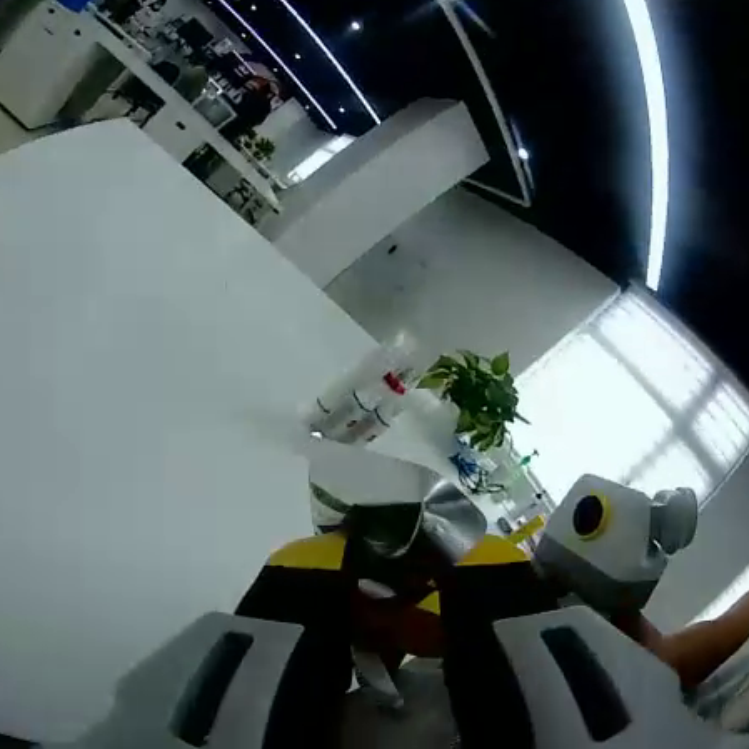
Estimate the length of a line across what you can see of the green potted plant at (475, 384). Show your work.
Real span ≈ 31.5 cm
Endpoints: (452, 355), (506, 423)
Span in pixels = sqrt((506 - 452)^2 + (423 - 355)^2) = 87 px
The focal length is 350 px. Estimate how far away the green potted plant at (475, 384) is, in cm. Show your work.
Depth = focal length * real span / span in pixels = 350 * 31.5 / 87 = 126.7 cm
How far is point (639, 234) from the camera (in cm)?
216.6
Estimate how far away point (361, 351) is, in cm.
112.9
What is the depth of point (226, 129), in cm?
272.8
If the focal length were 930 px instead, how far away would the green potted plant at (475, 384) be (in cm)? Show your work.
Depth = focal length * real span / span in pixels = 930 * 31.5 / 87 = 336.7 cm
